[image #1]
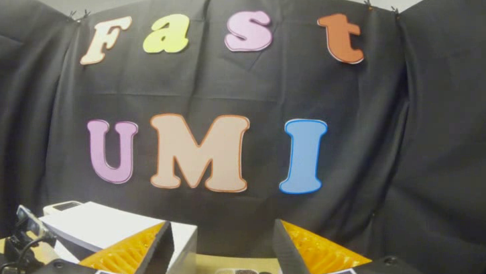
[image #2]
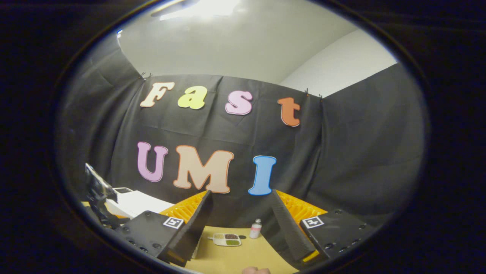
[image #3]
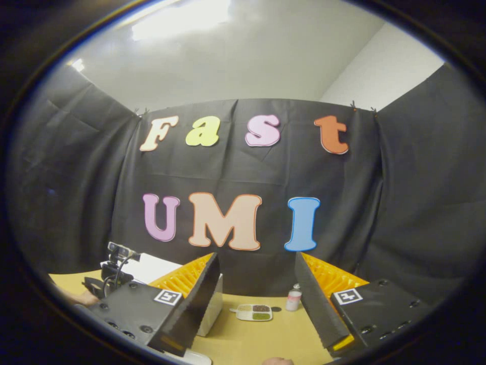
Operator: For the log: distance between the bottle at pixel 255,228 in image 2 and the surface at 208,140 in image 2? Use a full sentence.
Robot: A string stretched from the bottle at pixel 255,228 in image 2 to the surface at 208,140 in image 2 would measure 693 millimeters.
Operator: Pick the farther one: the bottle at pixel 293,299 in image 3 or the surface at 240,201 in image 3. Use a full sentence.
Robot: Between the bottle at pixel 293,299 in image 3 and the surface at 240,201 in image 3, the greater distance from the camera belongs to the surface at 240,201 in image 3.
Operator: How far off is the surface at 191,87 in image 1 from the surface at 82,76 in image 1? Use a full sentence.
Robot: The surface at 82,76 in image 1 and the surface at 191,87 in image 1 sit about 641 millimeters from each other.
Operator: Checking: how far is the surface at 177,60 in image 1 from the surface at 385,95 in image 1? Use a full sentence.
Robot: The distance of the surface at 177,60 in image 1 from the surface at 385,95 in image 1 is about 860 millimeters.
